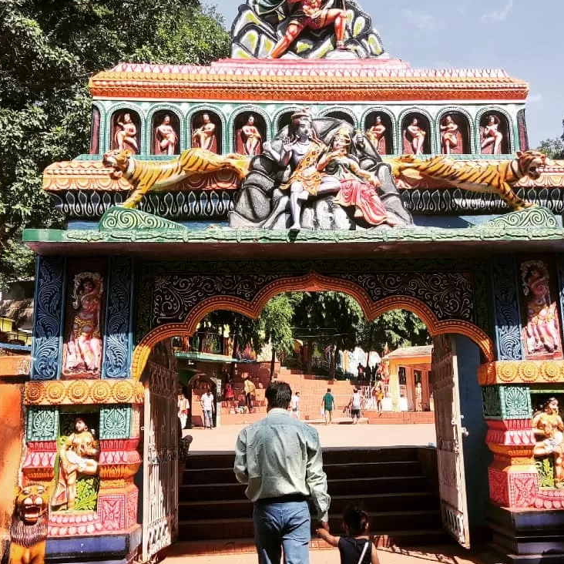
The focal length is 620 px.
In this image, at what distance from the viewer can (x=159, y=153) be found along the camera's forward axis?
25.3ft

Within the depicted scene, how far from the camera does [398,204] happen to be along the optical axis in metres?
6.93

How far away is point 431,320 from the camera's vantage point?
266 inches

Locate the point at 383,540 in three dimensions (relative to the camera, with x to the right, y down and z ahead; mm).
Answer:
(1284, 3276, 7768)

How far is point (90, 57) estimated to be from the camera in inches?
650

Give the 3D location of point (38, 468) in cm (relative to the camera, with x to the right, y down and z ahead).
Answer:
(-239, 183, 616)

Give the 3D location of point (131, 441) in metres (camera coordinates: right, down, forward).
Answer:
(-1.52, 1.62, 6.30)

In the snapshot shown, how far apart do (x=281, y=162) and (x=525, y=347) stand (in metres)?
3.32

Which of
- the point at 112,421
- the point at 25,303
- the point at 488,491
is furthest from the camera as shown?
the point at 25,303

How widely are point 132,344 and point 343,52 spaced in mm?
5059

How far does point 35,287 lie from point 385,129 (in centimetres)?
455

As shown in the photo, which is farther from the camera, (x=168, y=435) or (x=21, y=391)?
(x=168, y=435)

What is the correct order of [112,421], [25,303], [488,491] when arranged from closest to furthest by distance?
[112,421] → [488,491] → [25,303]

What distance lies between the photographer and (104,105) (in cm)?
775

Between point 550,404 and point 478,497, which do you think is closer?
point 550,404

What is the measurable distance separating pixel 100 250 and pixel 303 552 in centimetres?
378

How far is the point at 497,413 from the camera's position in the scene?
6491 millimetres

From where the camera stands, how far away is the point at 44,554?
5.25 m

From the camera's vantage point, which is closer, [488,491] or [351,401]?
[488,491]

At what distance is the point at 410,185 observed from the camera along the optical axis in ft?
23.6

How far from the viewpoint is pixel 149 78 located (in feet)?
25.5

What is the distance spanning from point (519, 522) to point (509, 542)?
28 cm

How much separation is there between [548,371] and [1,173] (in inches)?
494
